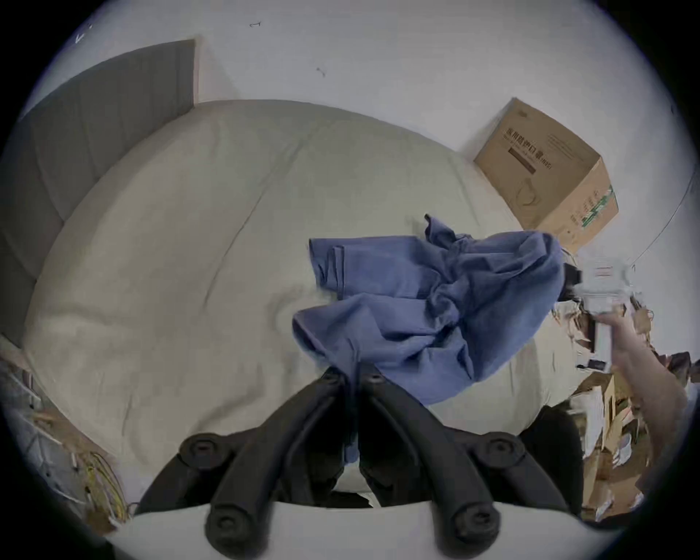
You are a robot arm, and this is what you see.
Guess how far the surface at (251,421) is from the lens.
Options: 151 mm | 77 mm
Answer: 151 mm
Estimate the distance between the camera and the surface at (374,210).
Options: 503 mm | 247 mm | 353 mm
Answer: 353 mm
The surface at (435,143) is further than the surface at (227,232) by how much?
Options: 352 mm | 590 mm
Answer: 590 mm
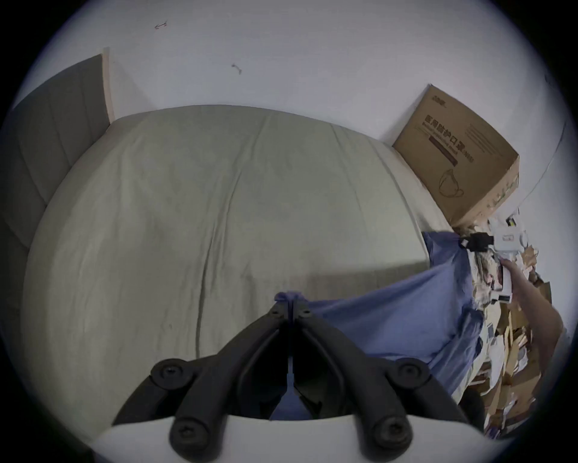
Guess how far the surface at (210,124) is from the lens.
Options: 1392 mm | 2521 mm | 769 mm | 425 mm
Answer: 425 mm
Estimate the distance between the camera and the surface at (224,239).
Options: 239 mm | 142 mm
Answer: 239 mm
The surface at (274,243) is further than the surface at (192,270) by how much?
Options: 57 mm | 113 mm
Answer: 57 mm
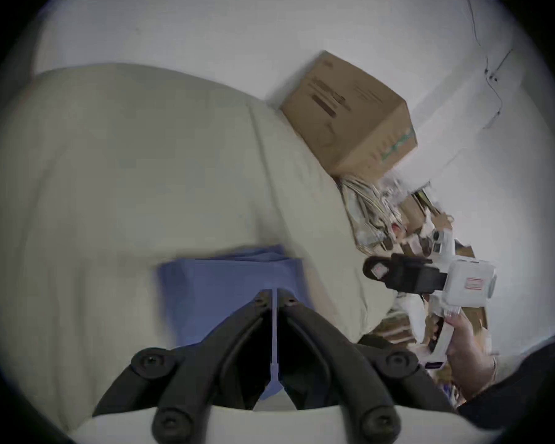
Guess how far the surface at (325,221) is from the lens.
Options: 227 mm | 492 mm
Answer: 492 mm
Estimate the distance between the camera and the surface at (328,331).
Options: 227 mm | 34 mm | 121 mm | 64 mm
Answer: 64 mm
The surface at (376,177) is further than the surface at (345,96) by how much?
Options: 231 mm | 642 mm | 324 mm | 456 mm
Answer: 324 mm
